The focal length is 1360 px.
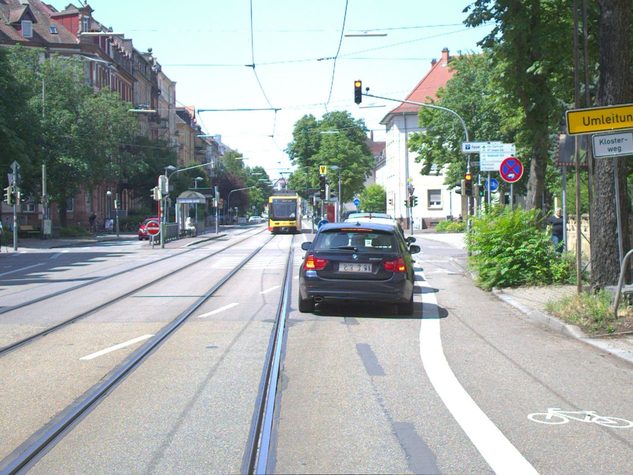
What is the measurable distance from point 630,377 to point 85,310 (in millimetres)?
10843

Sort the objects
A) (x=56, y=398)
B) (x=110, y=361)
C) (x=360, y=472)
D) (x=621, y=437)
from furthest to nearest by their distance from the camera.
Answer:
1. (x=110, y=361)
2. (x=56, y=398)
3. (x=621, y=437)
4. (x=360, y=472)

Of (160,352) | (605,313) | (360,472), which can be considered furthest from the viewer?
(605,313)

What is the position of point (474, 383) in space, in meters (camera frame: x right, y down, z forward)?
(1.46, 1.33, 12.49)

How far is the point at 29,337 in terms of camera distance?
17215 mm

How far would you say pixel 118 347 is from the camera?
1555 centimetres

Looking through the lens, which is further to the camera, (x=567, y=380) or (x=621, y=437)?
(x=567, y=380)

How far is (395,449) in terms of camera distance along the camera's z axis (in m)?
8.81

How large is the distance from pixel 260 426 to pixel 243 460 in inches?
51.3

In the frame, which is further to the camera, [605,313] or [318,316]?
[318,316]

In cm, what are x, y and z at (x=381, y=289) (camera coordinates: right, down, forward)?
(95, 76, 1994)

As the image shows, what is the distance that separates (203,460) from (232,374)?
4399 mm

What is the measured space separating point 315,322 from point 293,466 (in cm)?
1102

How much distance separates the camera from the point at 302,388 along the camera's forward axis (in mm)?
11948

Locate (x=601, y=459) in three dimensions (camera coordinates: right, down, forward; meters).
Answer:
(1.81, 1.40, 8.61)

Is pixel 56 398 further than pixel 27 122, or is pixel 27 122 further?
pixel 27 122

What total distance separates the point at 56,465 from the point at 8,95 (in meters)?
66.8

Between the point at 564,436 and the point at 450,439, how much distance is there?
847 millimetres

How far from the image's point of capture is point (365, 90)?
164 ft

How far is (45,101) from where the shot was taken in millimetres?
77724

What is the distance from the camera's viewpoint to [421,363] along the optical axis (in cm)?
1396

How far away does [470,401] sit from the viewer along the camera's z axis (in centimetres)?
1122

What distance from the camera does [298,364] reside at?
45.7ft
